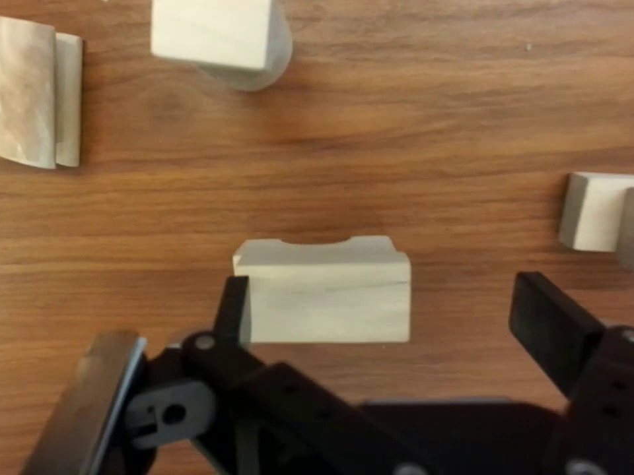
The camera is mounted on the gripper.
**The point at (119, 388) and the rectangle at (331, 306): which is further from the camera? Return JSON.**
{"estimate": "rectangle at (331, 306)"}

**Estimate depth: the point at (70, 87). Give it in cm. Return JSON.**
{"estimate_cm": 19.2}

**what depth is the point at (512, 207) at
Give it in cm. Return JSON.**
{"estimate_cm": 20.1}

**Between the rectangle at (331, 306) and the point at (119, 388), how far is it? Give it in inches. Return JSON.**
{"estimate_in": 3.5}

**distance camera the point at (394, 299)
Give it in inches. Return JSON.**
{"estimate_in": 6.8}

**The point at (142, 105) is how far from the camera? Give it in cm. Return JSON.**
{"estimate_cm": 20.1}

